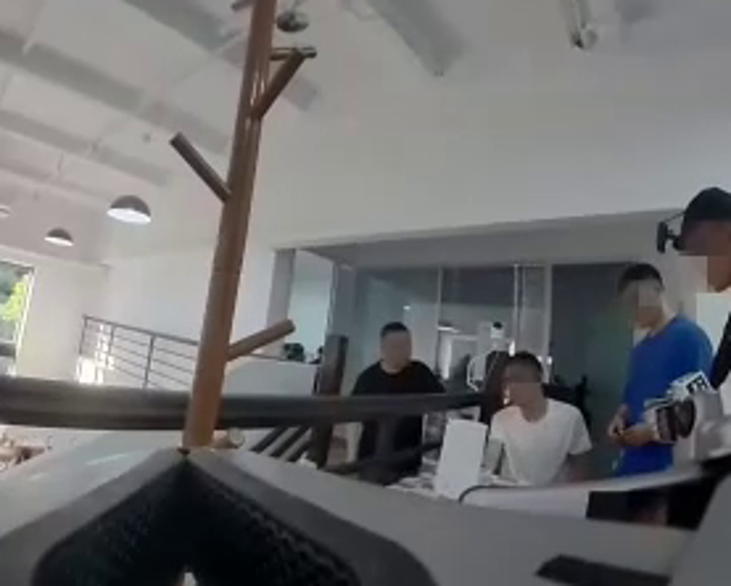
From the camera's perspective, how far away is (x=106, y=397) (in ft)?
1.894

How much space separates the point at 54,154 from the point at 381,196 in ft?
14.189

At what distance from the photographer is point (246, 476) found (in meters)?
0.090

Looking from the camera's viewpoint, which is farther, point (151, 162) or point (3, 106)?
point (151, 162)

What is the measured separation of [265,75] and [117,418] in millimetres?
604

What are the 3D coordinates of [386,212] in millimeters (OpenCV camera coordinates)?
(195, -677, 3517)

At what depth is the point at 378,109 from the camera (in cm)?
369.2

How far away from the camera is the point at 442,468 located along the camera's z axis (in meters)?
1.385

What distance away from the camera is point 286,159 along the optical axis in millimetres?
4226

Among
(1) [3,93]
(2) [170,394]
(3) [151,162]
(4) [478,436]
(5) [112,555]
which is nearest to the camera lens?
(5) [112,555]

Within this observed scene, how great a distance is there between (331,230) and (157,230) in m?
2.873

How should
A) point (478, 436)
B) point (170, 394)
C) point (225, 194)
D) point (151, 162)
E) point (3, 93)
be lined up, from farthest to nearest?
point (151, 162) > point (3, 93) > point (478, 436) > point (170, 394) > point (225, 194)

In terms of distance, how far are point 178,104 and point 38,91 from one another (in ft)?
5.365

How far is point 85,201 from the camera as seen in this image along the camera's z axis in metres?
5.054

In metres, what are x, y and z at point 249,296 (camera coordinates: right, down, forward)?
(-1.286, 0.058, 4.432)

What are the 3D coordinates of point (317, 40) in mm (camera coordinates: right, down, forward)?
(-258, -2163, 3129)

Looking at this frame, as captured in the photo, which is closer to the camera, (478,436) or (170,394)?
(170,394)

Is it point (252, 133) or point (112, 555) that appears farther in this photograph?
point (252, 133)

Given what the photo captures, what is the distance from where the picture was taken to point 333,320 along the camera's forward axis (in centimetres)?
483.3

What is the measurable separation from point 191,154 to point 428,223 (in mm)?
3041

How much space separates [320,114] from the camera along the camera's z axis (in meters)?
4.043

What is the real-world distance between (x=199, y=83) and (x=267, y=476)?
14.190 ft

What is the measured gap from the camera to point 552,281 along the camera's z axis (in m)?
4.377
